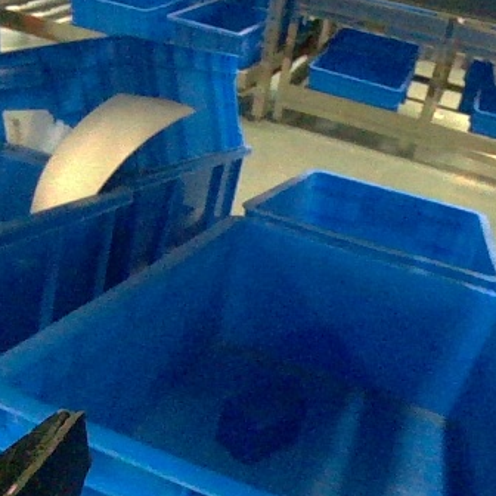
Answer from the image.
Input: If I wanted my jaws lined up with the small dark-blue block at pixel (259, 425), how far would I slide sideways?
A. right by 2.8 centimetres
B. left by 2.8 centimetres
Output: B.
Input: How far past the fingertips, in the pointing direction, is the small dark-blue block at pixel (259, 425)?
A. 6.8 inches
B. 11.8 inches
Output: B.
